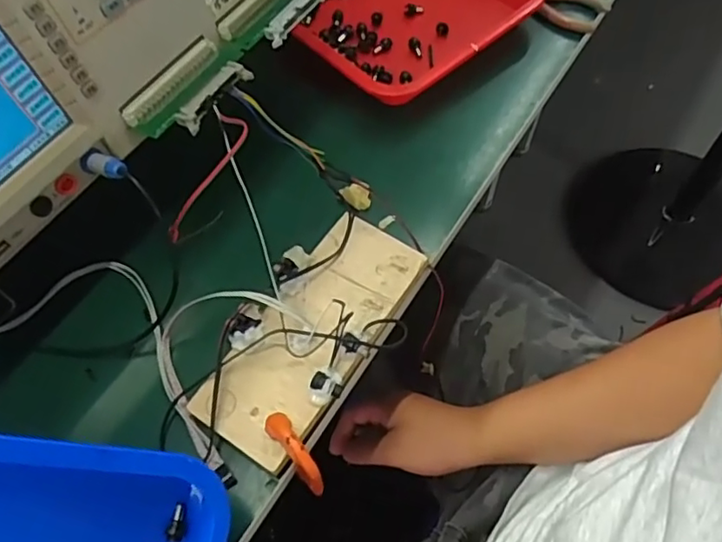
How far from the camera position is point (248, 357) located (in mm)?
438

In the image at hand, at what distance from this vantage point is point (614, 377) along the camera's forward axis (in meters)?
0.472

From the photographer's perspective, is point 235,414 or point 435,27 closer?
point 235,414

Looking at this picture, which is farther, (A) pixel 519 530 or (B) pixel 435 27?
(B) pixel 435 27

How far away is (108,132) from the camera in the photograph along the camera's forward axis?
1.382 ft

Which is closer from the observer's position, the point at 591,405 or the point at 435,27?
the point at 591,405

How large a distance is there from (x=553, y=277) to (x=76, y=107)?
3.604 ft

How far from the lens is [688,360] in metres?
0.448

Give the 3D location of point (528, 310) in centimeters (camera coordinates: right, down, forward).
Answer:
(16.7, 4.0, 60.2)

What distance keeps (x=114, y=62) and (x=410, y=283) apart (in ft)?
0.860

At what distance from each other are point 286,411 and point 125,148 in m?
0.222

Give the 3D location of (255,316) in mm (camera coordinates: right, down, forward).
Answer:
(-78, 34, 445)

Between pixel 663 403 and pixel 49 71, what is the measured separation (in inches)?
19.14

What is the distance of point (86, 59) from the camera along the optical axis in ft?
1.280

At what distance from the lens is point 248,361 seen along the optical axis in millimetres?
437

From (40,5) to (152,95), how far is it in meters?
0.091

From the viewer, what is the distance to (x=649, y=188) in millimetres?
1546

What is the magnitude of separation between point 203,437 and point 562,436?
0.915ft

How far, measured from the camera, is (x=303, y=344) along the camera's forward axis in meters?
0.438

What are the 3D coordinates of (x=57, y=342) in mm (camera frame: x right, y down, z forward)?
(-235, 55, 465)

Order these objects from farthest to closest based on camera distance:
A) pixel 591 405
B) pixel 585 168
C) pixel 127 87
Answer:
1. pixel 585 168
2. pixel 591 405
3. pixel 127 87

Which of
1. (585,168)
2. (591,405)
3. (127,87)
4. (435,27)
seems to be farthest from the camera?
(585,168)

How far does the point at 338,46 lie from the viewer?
23.77 inches
